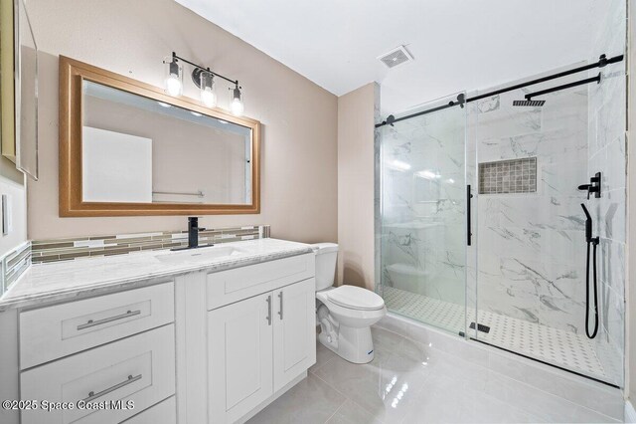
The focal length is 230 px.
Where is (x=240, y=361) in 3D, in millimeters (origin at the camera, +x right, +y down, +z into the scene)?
(-381, 741, 1158)

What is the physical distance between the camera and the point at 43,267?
0.99m

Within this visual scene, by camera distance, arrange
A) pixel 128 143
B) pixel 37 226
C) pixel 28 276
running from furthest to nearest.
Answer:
pixel 128 143, pixel 37 226, pixel 28 276

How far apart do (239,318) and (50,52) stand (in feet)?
5.01

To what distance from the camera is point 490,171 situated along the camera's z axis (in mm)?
2479

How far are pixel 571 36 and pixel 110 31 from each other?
298 centimetres

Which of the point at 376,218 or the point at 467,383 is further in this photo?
the point at 376,218

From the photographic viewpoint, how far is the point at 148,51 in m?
1.36

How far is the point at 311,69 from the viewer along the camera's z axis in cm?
215

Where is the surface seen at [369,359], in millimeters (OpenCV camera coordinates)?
(388, 1120, 1774)

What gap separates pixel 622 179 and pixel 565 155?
973mm

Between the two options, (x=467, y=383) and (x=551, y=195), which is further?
(x=551, y=195)

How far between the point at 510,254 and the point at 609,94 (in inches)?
57.5

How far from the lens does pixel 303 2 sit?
147 centimetres

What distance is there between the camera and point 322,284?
2.02 meters

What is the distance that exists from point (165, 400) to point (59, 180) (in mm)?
1100

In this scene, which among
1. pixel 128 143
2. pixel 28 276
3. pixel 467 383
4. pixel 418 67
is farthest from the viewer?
pixel 418 67

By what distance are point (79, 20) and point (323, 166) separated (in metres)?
1.85

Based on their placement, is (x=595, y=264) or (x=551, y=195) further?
(x=551, y=195)

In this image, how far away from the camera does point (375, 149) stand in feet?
7.79

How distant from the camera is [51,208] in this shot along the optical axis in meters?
1.08

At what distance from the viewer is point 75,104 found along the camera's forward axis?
1133 millimetres

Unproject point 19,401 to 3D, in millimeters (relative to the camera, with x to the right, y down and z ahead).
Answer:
(-839, 532, 657)
